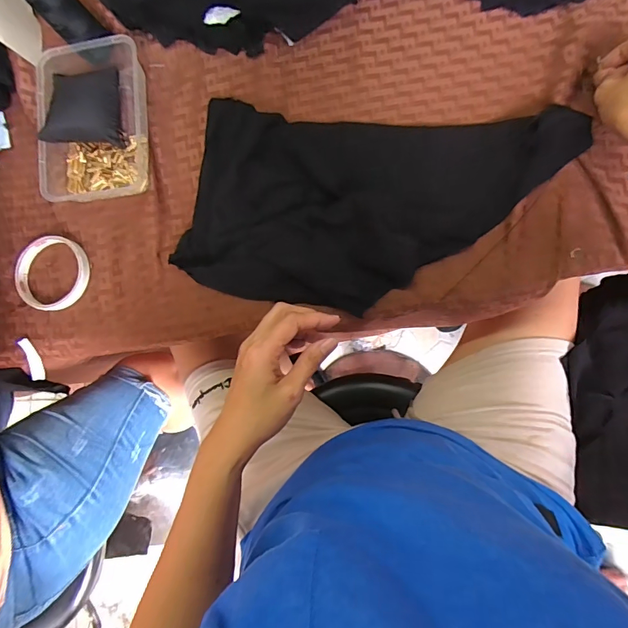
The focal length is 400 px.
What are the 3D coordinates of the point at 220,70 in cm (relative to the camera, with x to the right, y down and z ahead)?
(-11.0, -28.6, 46.9)

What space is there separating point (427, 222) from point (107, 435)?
0.560 m

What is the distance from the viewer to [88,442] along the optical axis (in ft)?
1.966

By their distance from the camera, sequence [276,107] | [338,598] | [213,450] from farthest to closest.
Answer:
[276,107], [213,450], [338,598]

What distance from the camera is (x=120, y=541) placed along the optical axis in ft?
2.708

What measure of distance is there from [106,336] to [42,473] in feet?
0.916

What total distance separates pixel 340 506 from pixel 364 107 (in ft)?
1.354

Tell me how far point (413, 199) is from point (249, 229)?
6.94 inches

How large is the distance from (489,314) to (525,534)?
24.6 cm

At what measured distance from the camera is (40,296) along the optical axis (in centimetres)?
45.7

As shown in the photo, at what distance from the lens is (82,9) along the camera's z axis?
430 mm

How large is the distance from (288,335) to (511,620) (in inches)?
9.35

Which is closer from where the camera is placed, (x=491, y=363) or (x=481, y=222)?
(x=481, y=222)

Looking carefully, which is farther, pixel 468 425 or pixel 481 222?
pixel 468 425

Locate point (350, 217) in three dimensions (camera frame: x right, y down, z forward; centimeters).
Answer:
(3.7, -9.7, 40.2)

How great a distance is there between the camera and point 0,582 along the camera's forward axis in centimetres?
50.8

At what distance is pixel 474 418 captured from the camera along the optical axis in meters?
0.489

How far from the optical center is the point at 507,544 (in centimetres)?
25.0

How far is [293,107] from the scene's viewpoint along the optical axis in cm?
45.4

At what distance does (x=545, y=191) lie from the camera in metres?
0.411

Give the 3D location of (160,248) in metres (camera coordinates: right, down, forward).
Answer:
(-0.172, -0.074, 0.446)

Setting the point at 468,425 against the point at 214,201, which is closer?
the point at 214,201

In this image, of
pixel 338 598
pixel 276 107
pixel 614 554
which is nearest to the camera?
pixel 338 598
